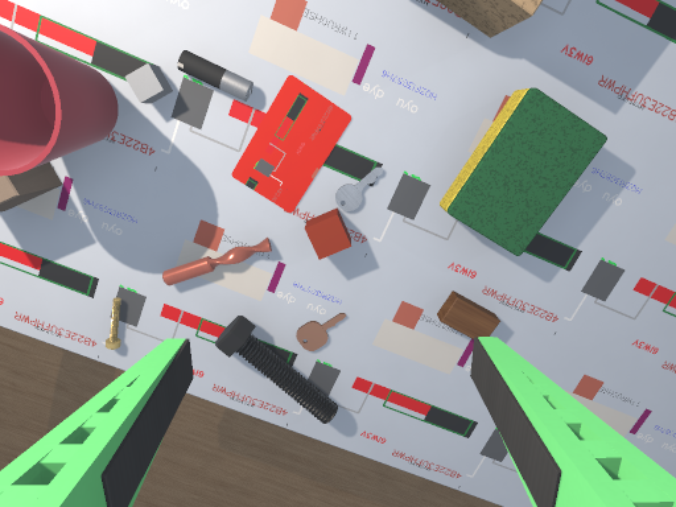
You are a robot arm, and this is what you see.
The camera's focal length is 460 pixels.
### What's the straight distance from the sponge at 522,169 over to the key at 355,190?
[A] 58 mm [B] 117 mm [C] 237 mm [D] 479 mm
[B] 117 mm

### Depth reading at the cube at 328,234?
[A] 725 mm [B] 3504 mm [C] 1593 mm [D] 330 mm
[D] 330 mm

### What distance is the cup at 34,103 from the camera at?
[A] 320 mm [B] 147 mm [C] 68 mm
[A] 320 mm

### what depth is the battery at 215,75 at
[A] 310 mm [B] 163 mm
[A] 310 mm

